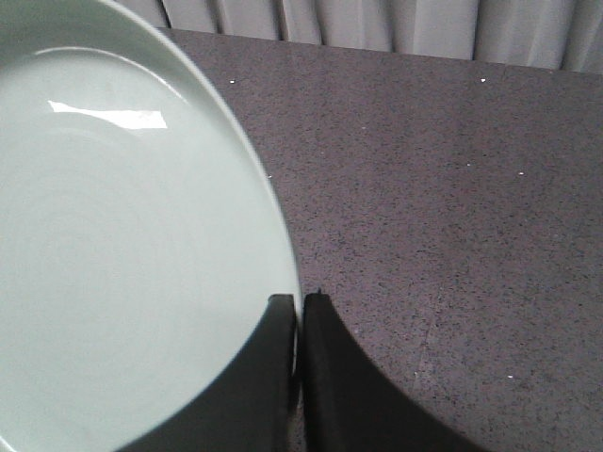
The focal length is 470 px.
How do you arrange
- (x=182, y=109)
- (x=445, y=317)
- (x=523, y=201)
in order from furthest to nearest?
(x=523, y=201) > (x=445, y=317) > (x=182, y=109)

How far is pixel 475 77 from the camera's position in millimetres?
650

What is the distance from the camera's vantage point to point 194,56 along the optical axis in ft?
2.543

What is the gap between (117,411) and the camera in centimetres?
14.7

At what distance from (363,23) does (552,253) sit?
0.402 metres

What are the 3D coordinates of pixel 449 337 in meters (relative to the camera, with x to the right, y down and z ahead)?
(0.136, 0.116, 0.425)

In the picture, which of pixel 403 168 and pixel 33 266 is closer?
pixel 33 266

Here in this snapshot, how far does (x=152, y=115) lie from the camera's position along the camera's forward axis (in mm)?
137

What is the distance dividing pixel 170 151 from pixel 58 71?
50 mm

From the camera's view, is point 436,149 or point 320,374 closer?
point 320,374

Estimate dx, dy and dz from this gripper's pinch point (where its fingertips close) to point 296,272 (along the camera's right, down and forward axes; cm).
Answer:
(-0.1, -1.3, 0.8)

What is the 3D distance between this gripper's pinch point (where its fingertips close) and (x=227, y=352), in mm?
30

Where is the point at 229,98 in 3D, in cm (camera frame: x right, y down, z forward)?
(-10.3, -16.4, 67.8)

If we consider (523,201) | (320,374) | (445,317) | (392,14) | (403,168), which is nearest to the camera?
(320,374)

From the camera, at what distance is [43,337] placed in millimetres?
153

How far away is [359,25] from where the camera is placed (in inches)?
25.93

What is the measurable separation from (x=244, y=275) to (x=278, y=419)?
0.072 meters

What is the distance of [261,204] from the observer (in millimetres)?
130

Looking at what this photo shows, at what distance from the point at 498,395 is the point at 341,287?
16.5 cm

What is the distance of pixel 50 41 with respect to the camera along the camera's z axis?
152mm

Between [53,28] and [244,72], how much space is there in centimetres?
58.5

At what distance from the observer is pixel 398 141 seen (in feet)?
1.516

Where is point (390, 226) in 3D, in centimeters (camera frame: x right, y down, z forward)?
(9.9, 1.7, 50.9)

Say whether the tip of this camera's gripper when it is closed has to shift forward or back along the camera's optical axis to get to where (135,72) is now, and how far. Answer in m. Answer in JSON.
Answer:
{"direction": "back", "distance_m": 0.020}

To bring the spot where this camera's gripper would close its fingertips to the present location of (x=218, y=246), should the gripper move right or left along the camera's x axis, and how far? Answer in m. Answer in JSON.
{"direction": "left", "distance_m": 0.024}

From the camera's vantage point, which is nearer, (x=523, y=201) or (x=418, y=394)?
(x=418, y=394)

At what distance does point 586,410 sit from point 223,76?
62.0 cm
